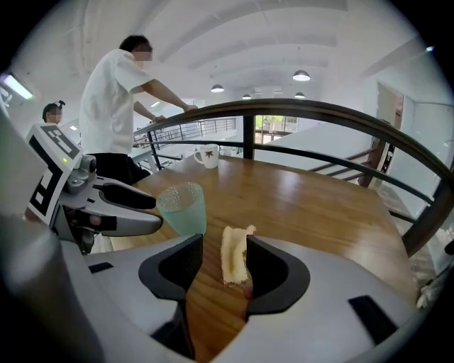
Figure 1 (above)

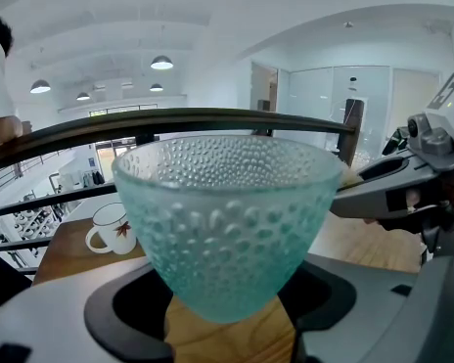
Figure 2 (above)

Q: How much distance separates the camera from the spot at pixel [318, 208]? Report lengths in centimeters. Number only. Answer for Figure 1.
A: 22.3
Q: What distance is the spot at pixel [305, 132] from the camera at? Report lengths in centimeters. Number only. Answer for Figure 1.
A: 137.8
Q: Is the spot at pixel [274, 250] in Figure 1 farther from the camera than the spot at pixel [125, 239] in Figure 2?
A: No.
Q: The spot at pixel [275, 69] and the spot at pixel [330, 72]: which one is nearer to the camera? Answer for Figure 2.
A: spot at pixel [330, 72]
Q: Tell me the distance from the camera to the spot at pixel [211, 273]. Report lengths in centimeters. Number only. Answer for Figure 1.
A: 13.9
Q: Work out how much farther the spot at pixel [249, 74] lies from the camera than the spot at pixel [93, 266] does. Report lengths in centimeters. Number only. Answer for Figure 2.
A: 284.6
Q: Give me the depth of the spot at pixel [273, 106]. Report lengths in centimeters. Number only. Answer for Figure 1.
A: 39.7
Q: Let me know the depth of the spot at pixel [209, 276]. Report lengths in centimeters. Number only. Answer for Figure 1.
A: 13.7
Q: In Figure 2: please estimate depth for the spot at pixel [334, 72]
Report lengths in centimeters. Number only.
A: 268.2
